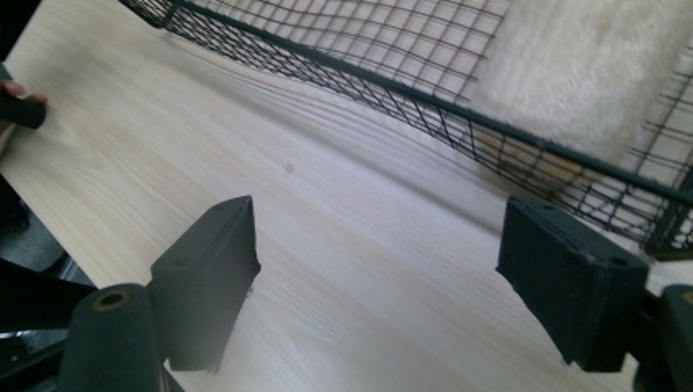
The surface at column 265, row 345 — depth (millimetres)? The range from the camera to the surface at column 265, row 345 is 205 mm.
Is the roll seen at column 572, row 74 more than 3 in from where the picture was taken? yes
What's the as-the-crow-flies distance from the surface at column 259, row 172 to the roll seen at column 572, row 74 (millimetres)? distance from the surface at column 259, row 172 to the roll seen at column 572, row 74 is roughly 177 mm
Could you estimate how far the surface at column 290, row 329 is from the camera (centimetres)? The surface at column 290, row 329 lies at roughly 20.2 cm from the camera.
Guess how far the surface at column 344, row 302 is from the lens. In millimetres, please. The estimated depth of the surface at column 344, row 302 from the camera is 194 mm.
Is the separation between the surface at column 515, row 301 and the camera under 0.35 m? yes
